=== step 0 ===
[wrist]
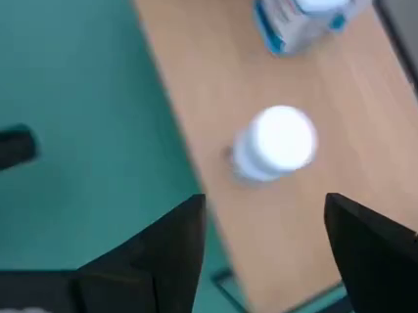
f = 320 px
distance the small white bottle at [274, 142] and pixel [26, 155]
roughly 169 millimetres
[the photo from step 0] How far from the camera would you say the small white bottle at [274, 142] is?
roughly 150 millimetres
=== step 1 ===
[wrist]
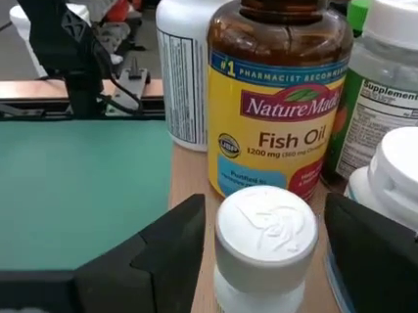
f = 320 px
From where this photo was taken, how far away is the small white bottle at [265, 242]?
roughly 90 millimetres
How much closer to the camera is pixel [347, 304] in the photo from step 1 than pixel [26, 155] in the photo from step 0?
87 millimetres
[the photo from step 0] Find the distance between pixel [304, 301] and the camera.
roughly 204 millimetres
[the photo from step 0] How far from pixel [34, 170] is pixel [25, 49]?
roughly 131 millimetres
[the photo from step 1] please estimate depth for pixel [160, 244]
roughly 69 millimetres
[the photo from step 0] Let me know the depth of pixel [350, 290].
roughly 85 millimetres
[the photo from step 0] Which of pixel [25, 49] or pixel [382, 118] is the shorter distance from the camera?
pixel [382, 118]
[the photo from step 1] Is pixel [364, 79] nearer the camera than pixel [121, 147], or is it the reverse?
pixel [364, 79]
